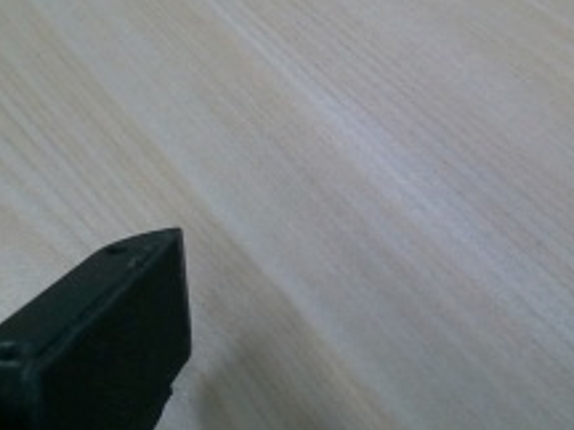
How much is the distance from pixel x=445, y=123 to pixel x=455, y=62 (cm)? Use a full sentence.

Pixel x=445, y=123 and pixel x=455, y=62 sit about 2 cm from each other.

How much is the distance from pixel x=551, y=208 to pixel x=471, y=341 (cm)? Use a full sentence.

Pixel x=551, y=208 and pixel x=471, y=341 sit about 3 cm from each other.

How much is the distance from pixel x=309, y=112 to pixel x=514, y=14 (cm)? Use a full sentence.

Pixel x=309, y=112 and pixel x=514, y=14 sit about 6 cm from each other.

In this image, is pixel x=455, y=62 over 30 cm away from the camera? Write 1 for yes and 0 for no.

0

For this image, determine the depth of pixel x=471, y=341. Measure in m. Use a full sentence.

Seen from the camera, pixel x=471, y=341 lies at a depth of 0.10 m.

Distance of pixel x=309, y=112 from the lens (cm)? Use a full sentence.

The distance between the lens and pixel x=309, y=112 is 13 cm.

